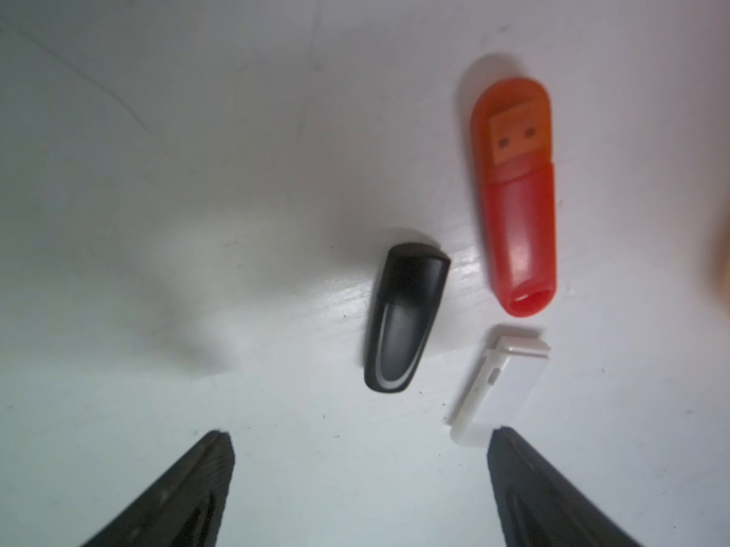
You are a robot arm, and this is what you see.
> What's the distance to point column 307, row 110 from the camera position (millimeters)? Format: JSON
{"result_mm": 71}
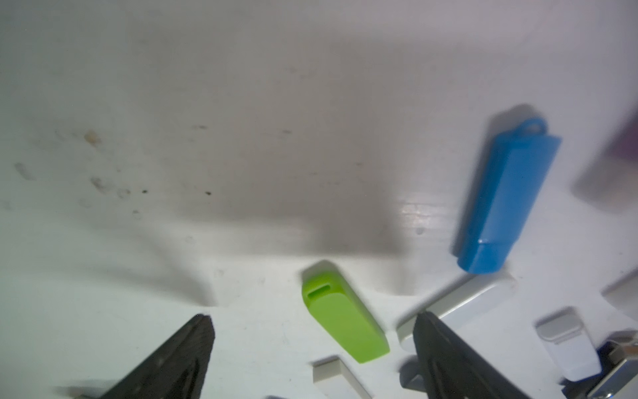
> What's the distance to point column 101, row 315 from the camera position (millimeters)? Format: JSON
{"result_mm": 103}
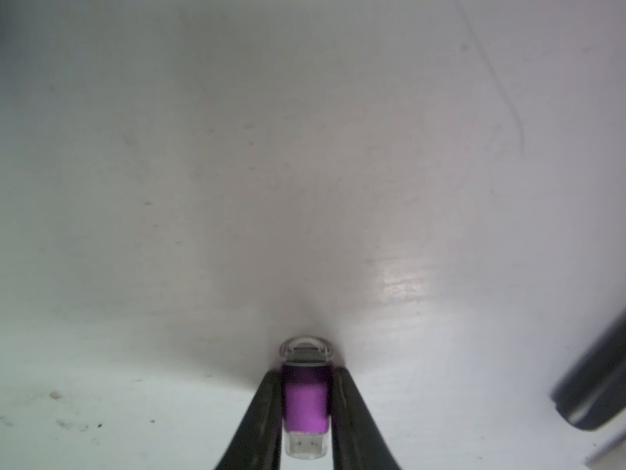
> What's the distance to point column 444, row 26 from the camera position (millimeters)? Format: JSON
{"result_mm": 47}
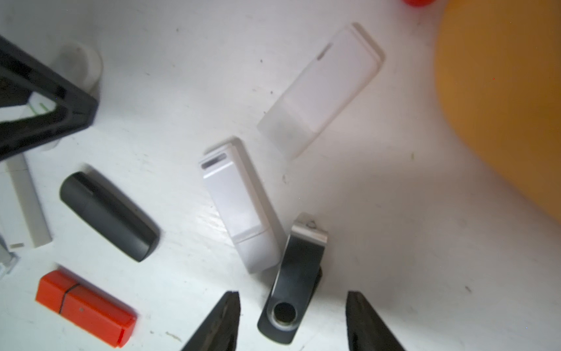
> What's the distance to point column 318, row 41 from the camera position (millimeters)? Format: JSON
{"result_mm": 88}
